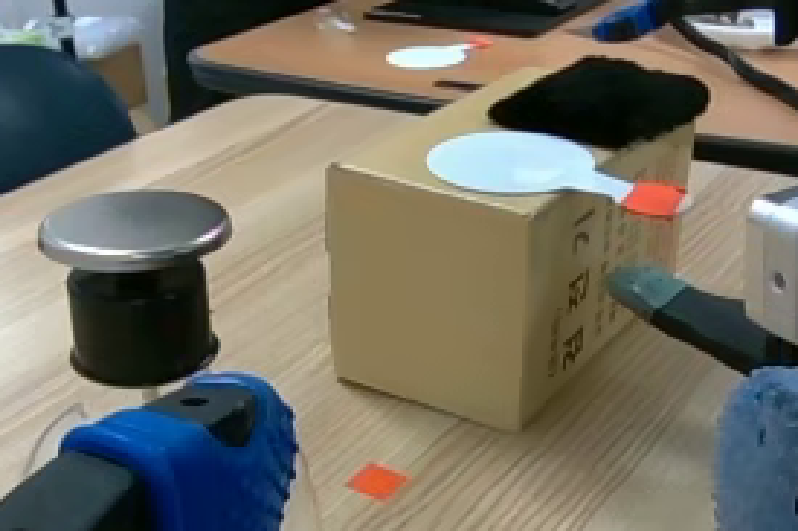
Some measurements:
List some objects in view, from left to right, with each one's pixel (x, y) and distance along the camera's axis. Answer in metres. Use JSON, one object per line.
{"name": "beige cardboard box", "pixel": [123, 68], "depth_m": 2.437}
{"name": "white spoon", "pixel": [451, 56], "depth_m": 1.011}
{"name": "beige cardboard box", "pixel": [480, 309], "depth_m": 0.467}
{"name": "white spoon", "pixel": [497, 161], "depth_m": 0.480}
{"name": "black brush", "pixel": [599, 100], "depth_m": 0.519}

